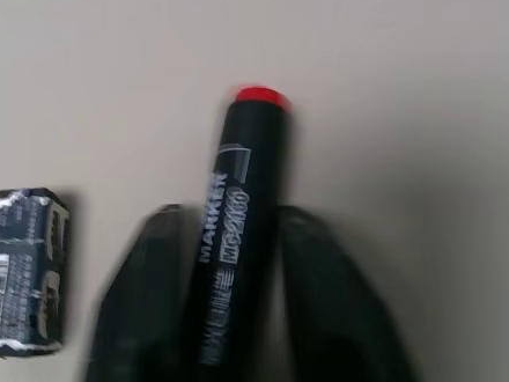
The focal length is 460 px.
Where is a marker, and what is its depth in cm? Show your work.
Pixel: (238, 230)
Opposite edges: (200, 238), (271, 252)
Size in pixels = √((271 - 200)² + (252 - 238)²) = 72 px
Physical size ≈ 1.7 cm
Depth = focal length · physical size / size in pixels = 460 · 1.7 / 72 = 10.9 cm
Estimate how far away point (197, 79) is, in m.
0.14
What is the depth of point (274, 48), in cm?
13.5
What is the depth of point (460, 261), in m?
0.11
